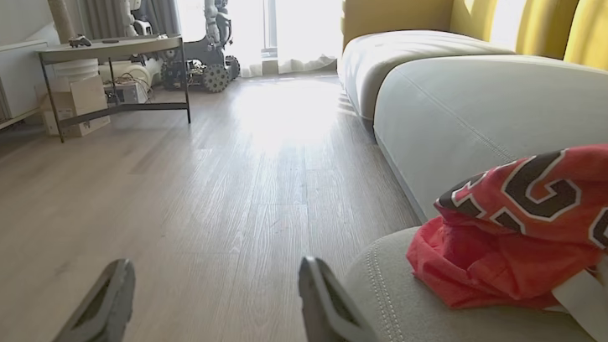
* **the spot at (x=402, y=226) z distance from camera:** 121.7 cm.
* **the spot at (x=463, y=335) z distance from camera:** 33.8 cm.
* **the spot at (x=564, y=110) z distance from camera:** 86.9 cm.
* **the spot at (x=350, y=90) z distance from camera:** 228.5 cm.
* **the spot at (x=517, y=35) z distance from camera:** 188.1 cm.
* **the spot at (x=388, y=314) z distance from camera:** 38.3 cm.
